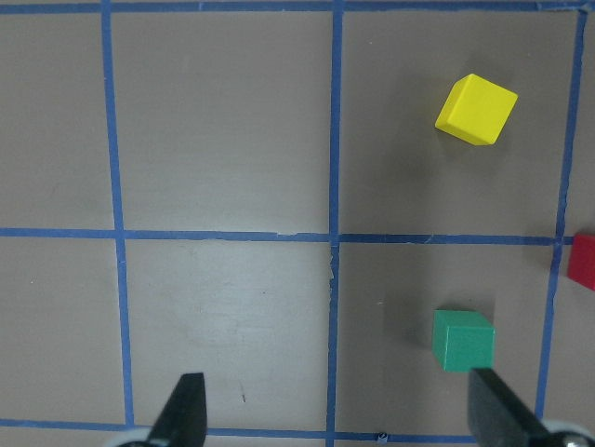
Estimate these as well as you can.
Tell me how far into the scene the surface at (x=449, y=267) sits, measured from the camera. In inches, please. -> Around 18.7 in.
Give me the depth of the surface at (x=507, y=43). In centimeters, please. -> Around 43.6 cm.
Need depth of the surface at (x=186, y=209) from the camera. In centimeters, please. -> Around 47.5 cm.
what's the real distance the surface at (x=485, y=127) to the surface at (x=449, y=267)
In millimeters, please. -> Around 156 mm.
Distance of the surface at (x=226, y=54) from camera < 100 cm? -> Yes.
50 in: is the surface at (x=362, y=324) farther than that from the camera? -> No.
